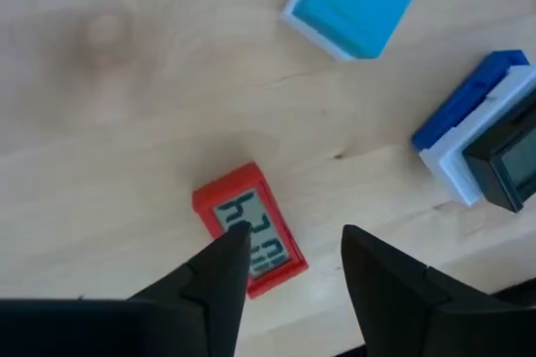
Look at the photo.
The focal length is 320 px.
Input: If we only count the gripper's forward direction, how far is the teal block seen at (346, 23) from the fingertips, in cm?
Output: About 3.2 cm.
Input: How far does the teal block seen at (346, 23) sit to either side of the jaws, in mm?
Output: Around 19 mm right.
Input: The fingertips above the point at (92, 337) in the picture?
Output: Yes.
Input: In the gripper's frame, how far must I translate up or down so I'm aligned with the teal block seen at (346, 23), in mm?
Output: The gripper should go 70 mm up.
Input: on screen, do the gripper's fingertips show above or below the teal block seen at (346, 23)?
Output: In the shot, the gripper's fingertips are below the teal block seen at (346, 23).
